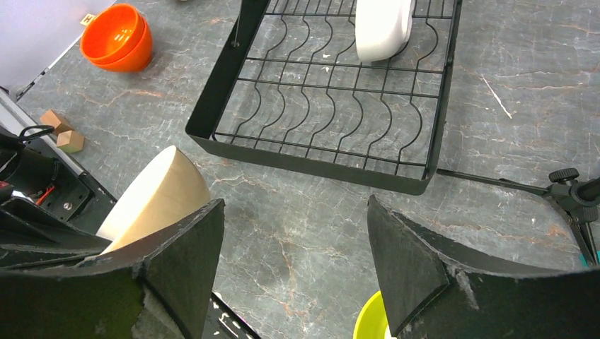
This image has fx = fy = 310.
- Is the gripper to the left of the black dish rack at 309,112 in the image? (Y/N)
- Y
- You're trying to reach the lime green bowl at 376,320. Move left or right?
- right
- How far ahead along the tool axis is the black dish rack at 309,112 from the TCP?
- around 24.7 centimetres
